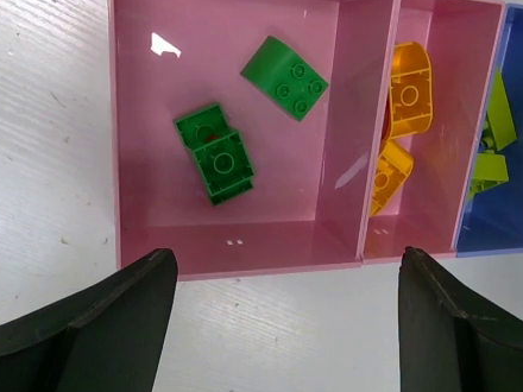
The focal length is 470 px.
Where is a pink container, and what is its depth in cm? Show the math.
Pixel: (189, 20)
Edges: (114, 108), (377, 146)
Size in the image = sqrt((377 - 114)**2 + (146 - 108)**2) = 266 px
Physical size ~ 16.4 cm
Depth = focal length * physical size / size in the image = 470 * 16.4 / 266 = 29.0 cm
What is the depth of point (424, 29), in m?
0.339
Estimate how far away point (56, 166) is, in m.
0.292
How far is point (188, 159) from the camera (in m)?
0.314
